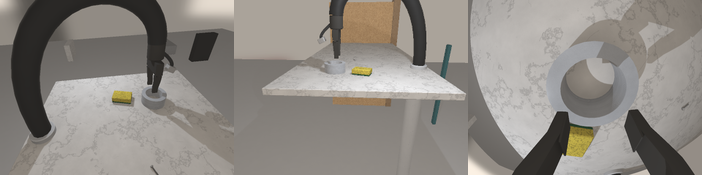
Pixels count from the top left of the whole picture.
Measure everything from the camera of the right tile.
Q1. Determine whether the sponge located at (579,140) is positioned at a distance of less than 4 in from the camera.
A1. no

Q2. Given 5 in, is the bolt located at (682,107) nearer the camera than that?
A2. no

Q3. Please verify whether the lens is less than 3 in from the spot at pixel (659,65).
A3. no

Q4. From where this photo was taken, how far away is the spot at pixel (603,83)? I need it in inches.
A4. 6.3 in

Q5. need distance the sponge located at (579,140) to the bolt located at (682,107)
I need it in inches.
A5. 11.8 in

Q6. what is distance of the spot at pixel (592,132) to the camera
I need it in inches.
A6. 7.3 in

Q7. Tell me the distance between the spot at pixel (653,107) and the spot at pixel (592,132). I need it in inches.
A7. 5.7 in

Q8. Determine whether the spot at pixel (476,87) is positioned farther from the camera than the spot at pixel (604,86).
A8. yes

